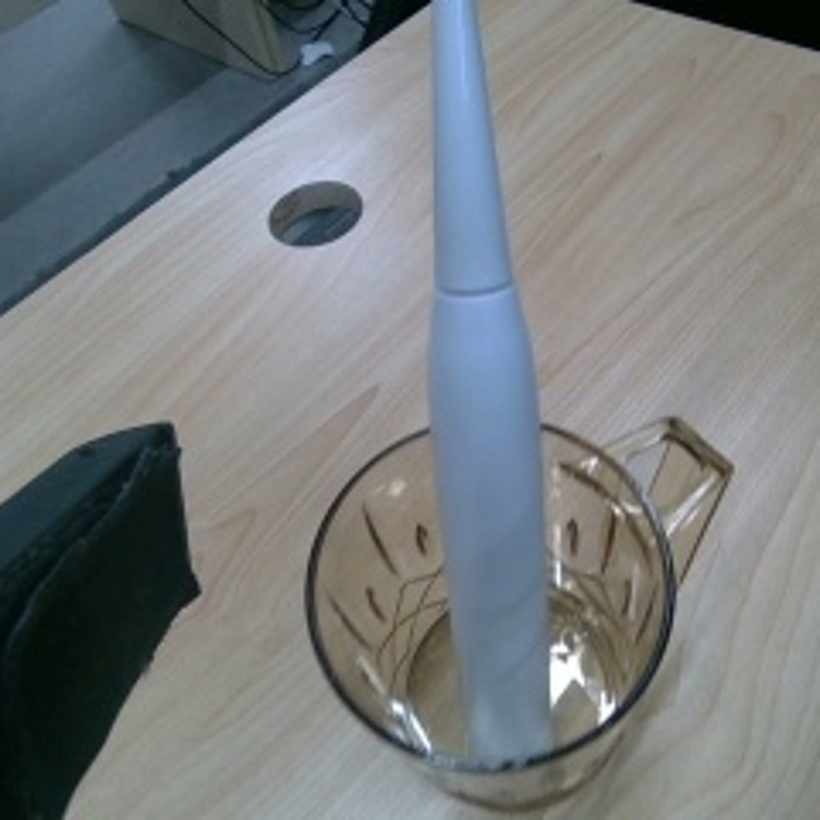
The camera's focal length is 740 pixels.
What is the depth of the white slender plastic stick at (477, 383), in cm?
14.8
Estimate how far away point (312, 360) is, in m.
0.326
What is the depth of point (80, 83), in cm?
158.2
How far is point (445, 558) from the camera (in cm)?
17.3
